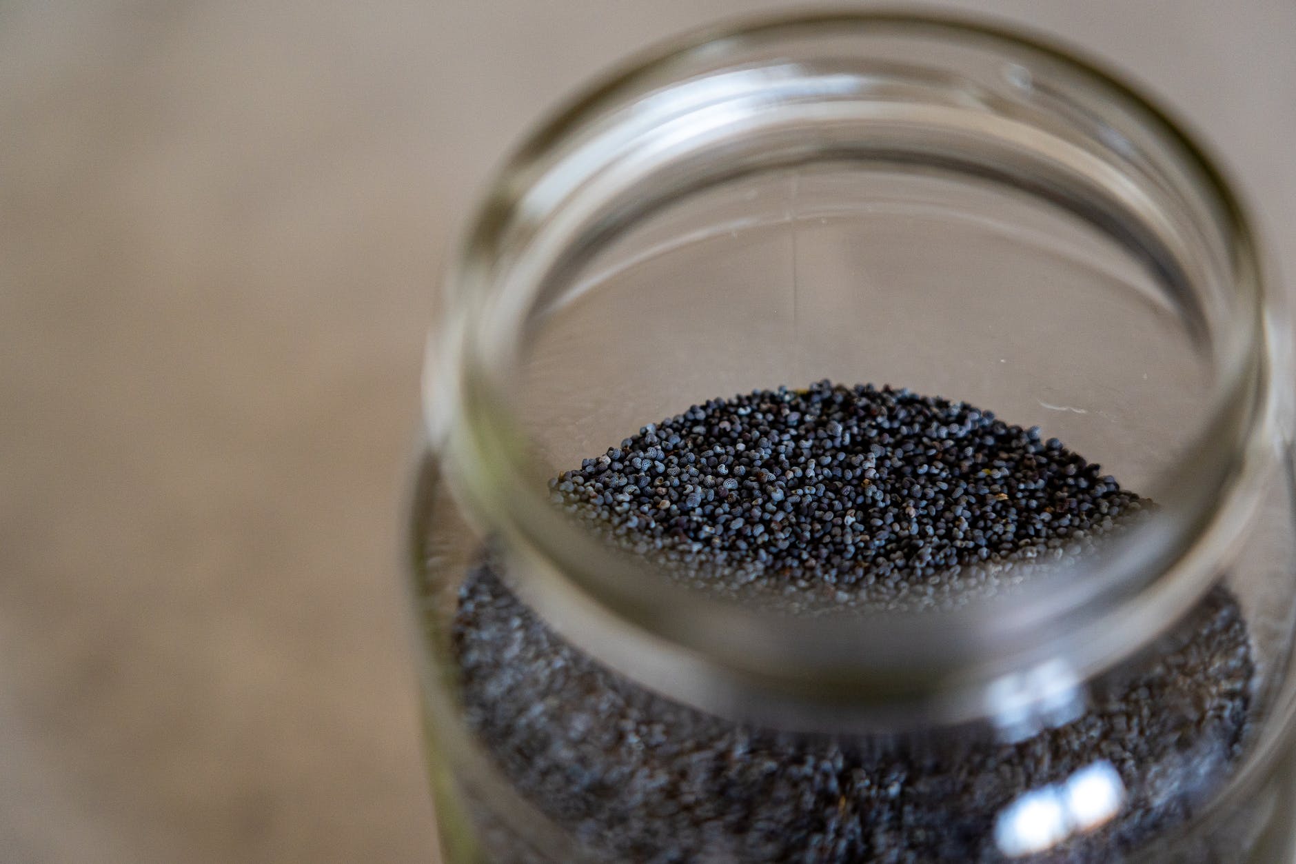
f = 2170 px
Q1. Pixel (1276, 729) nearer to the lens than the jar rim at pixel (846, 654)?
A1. No

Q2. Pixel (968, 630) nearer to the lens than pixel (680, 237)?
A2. Yes

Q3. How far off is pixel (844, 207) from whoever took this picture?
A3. 0.20 m

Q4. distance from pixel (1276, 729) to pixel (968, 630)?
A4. 0.04 m

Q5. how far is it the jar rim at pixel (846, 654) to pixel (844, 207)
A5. 0.07 m

